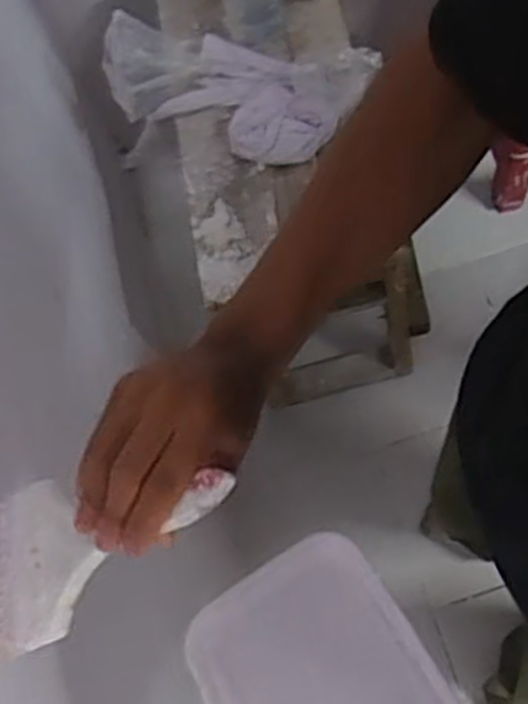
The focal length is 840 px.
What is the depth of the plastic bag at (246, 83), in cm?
114.5
